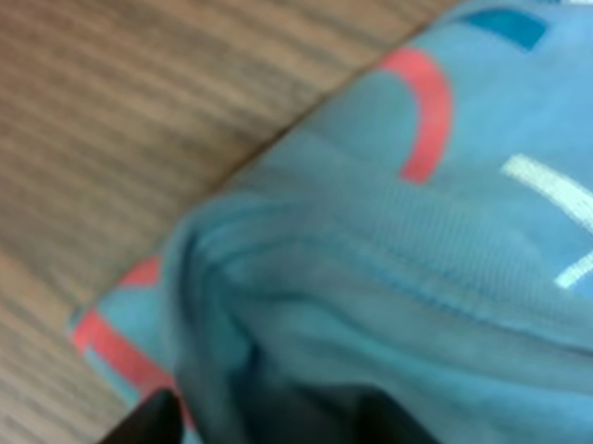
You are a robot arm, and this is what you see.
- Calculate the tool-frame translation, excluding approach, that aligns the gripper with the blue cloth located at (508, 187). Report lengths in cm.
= 5.4 right / 3.3 up
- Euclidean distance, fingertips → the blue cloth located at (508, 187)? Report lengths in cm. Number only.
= 7.2
